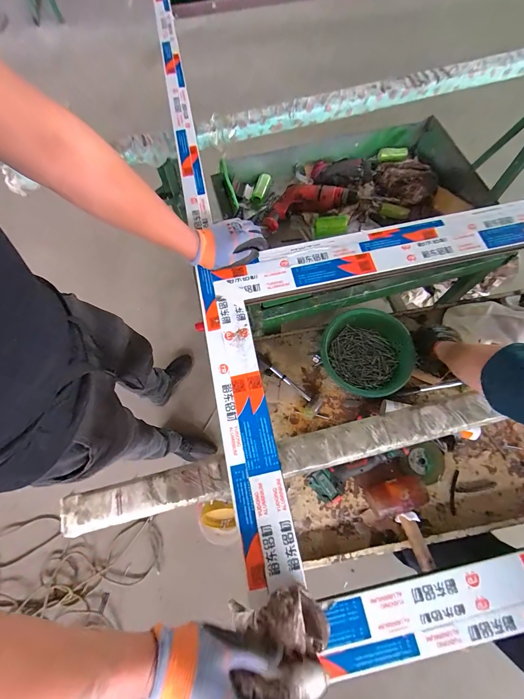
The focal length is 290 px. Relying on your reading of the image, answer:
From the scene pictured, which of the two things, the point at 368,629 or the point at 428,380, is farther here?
the point at 428,380

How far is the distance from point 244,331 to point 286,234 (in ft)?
1.772

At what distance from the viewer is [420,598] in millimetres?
375

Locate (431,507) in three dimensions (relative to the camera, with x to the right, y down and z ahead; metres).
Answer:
(0.391, 0.364, 0.674)

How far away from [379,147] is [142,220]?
90.7 cm

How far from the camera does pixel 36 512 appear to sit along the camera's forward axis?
50.94 inches

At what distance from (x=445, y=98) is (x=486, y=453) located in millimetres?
1154

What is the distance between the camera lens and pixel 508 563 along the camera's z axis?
38.7 cm

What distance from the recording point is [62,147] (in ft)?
1.048

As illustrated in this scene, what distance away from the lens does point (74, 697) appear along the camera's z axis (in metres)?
0.259

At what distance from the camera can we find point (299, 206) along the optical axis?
87.7 centimetres

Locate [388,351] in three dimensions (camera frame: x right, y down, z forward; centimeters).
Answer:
(34.0, 0.5, 78.3)

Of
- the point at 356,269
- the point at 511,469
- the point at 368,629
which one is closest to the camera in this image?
the point at 368,629

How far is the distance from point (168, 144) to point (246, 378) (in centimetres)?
71.6

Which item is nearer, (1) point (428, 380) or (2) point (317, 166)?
(1) point (428, 380)

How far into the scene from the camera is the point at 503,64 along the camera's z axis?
3.068 ft

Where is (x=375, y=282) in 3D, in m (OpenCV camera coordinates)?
(0.284, -0.167, 0.731)

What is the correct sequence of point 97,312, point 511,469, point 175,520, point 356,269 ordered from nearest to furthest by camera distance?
point 356,269, point 97,312, point 511,469, point 175,520

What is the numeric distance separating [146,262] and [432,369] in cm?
130.4

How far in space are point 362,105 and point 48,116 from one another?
0.874m

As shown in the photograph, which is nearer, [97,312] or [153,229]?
[153,229]

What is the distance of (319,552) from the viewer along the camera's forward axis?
633mm

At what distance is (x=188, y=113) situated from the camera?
0.725 metres
